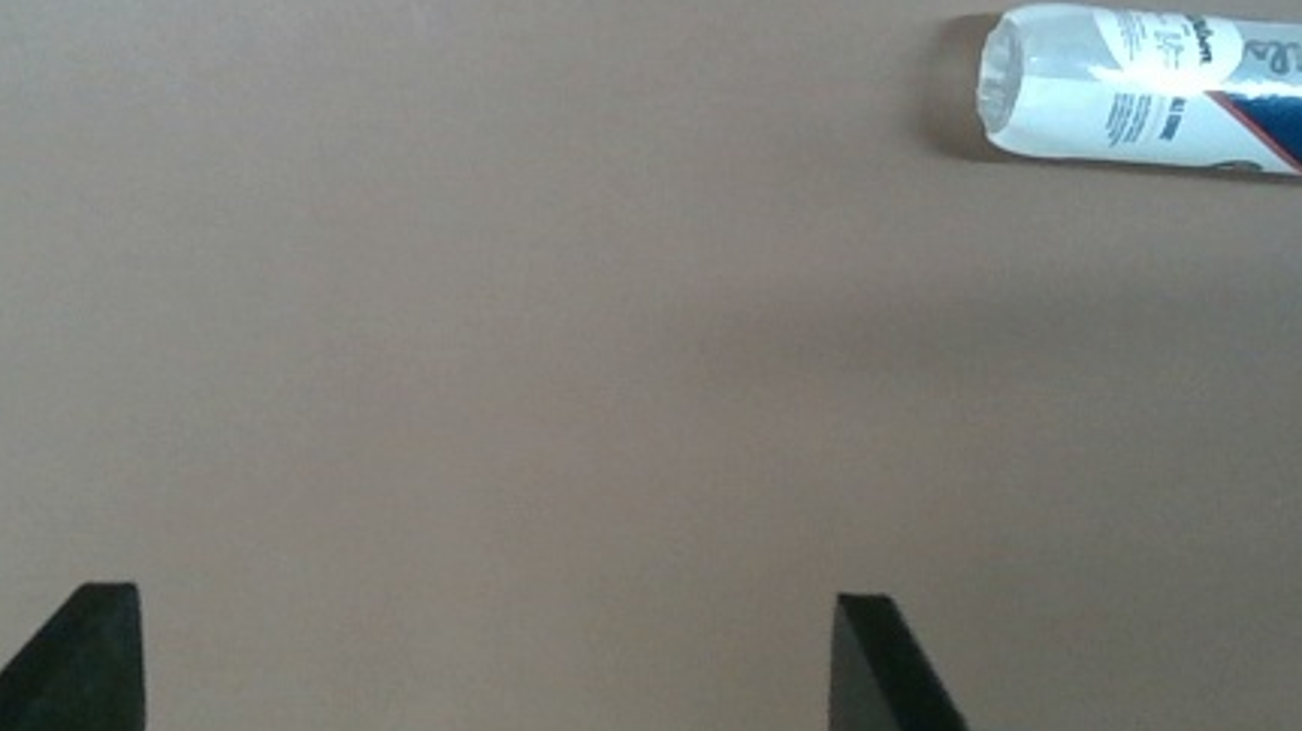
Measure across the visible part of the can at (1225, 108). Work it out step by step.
Actual span ~ 7.0 cm
Endpoints: (1221, 167), (1232, 20)
Span in pixels = sqrt((1232 - 1221)**2 + (167 - 20)**2) = 147 px
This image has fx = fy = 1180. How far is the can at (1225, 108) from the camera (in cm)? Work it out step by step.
Depth = focal length * actual span / span in pixels = 1180 * 7.0 / 147 = 56.2 cm
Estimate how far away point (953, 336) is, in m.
0.64
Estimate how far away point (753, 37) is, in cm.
61.2
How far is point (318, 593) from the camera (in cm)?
67.0
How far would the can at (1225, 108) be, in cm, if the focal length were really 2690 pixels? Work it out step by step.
Depth = focal length * actual span / span in pixels = 2690 * 7.0 / 147 = 128.1 cm
